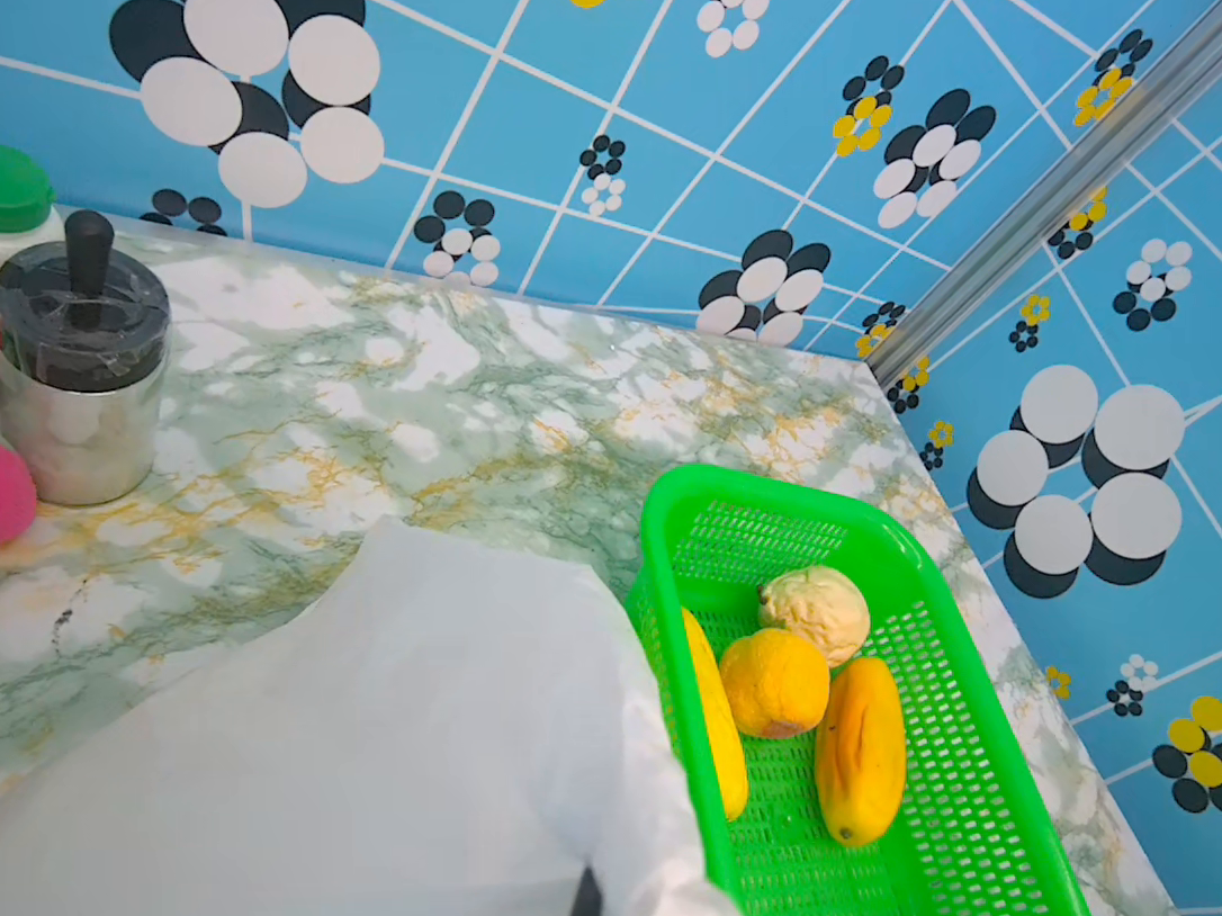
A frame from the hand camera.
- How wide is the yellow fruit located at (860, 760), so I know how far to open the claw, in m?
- 0.059 m
